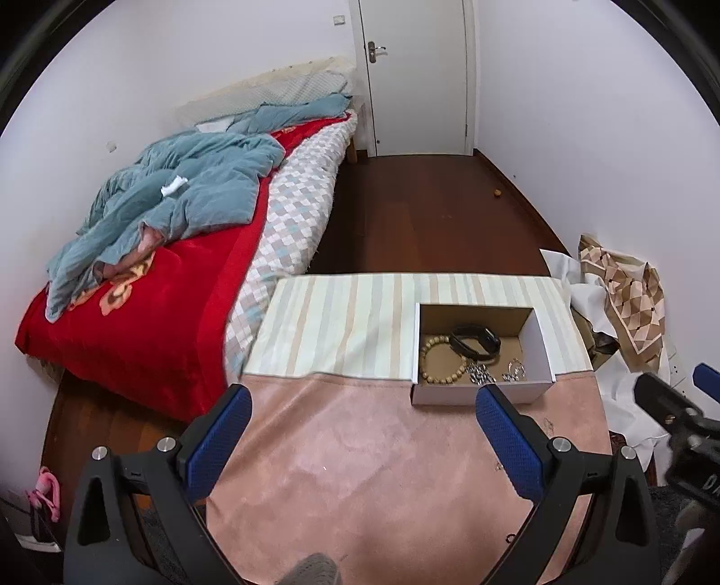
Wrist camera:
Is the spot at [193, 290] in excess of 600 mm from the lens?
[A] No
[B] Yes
A
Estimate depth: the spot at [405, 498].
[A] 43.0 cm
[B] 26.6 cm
B
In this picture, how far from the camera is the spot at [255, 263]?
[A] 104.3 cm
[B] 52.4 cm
B
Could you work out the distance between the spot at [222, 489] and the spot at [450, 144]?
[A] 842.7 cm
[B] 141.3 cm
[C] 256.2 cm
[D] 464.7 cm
C
